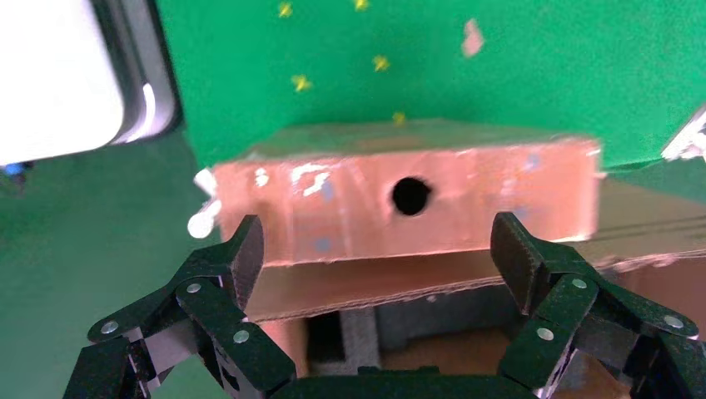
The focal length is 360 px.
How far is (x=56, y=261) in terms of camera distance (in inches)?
17.60

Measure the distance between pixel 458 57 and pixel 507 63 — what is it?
2.01 inches

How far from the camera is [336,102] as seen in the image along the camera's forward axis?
38.4cm

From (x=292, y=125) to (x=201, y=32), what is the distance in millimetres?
128

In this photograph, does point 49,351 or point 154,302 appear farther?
point 49,351

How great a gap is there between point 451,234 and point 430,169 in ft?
0.113

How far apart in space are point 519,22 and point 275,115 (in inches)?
10.48

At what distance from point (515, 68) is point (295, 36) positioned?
228 millimetres

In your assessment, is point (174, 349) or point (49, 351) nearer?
point (174, 349)

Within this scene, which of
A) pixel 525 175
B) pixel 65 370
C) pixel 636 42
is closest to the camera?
pixel 525 175

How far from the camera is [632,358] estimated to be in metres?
0.093

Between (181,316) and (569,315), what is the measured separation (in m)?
0.099

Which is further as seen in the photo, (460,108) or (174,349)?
(460,108)

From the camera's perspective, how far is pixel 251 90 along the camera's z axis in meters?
0.381

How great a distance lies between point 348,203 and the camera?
0.171 metres

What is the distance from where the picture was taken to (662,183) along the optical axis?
15.89 inches

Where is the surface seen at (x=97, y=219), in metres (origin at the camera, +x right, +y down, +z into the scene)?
(-0.307, 0.019, 0.429)

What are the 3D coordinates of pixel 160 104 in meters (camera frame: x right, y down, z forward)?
(-0.205, -0.105, 0.380)

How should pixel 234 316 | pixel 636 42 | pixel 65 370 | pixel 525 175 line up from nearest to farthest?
pixel 234 316 → pixel 525 175 → pixel 636 42 → pixel 65 370

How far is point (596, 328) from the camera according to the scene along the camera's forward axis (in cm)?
9.6

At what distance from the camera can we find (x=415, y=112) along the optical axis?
0.386m

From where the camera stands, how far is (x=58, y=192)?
1.372 feet

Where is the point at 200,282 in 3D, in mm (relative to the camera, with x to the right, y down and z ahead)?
(-45, 23, 104)
